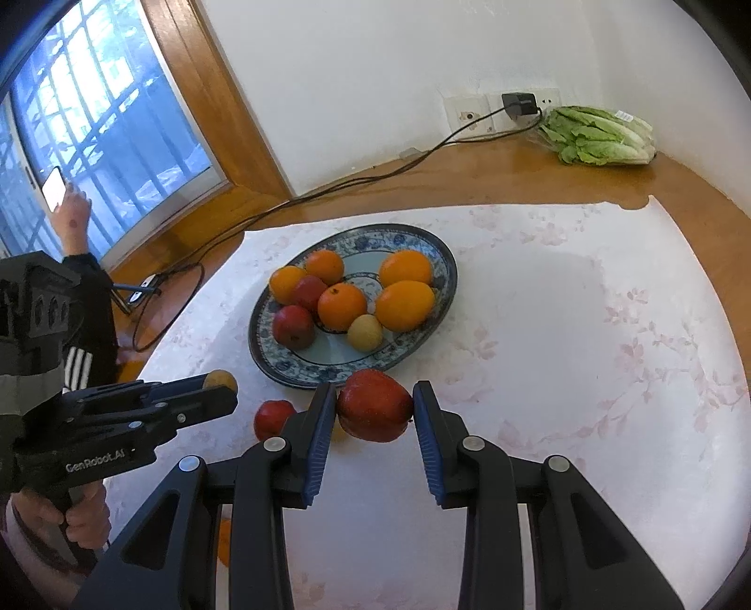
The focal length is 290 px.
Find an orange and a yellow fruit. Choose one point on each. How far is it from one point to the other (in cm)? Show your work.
Orange: at (342, 303), depth: about 19.8 cm
Yellow fruit: at (366, 333), depth: about 18.2 cm
Gap in the image plane: about 2.5 cm
Depth gap = 19.8 - 18.2 = 1.6 cm
Total distance = sqrt(gap in the image plane^2 + depth gap^2) = sqrt(2.5^2 + 1.6^2) = 3.0 cm
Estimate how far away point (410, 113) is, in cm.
43.4
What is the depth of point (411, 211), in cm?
32.7
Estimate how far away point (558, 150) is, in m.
0.322
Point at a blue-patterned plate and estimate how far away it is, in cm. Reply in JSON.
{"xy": [364, 248], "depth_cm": 27.7}
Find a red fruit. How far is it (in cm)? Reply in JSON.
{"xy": [374, 407], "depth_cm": 11.0}
